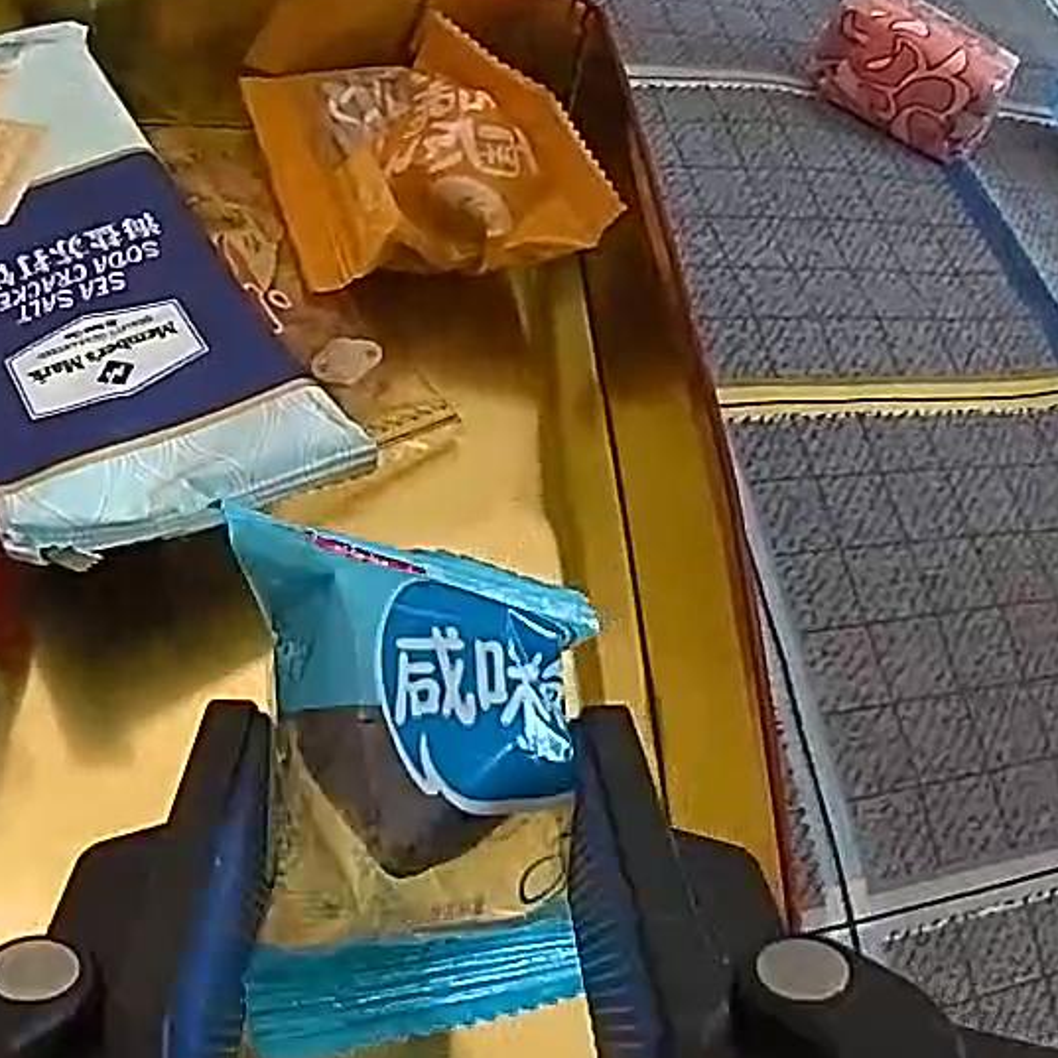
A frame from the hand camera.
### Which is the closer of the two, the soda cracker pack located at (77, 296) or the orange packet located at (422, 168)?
Closer: the soda cracker pack

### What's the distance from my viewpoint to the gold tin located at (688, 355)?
Around 195 mm.

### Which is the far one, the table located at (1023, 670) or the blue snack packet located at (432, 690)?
The table is further away.

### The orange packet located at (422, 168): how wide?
62 mm, roughly.

